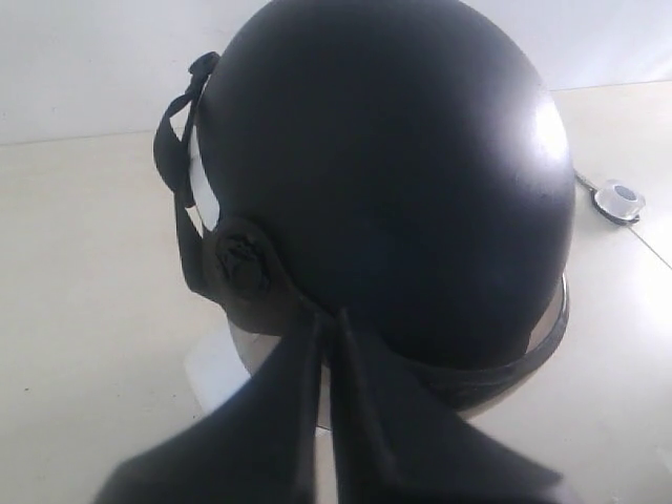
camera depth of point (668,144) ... 110 cm
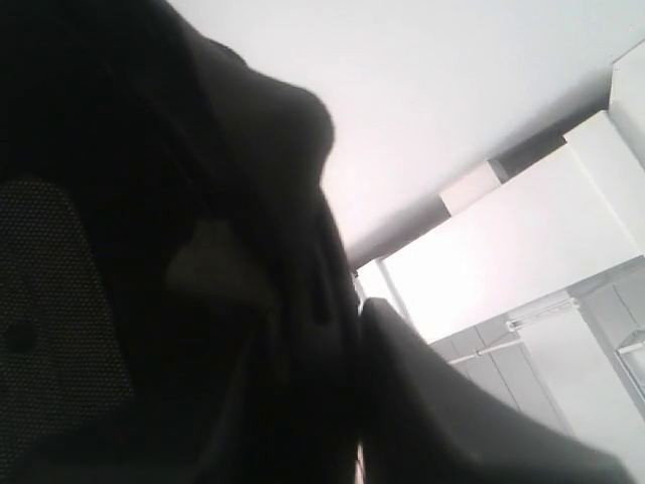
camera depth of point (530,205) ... 187 cm
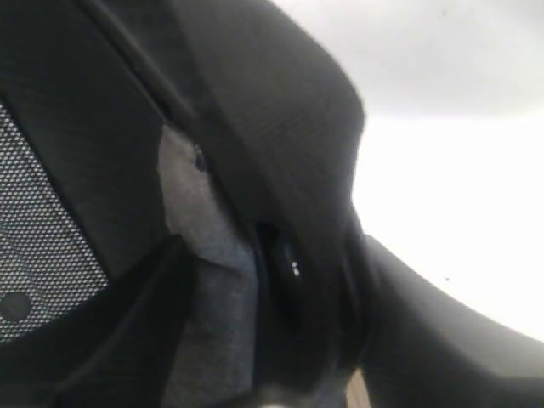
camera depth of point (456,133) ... 24 cm
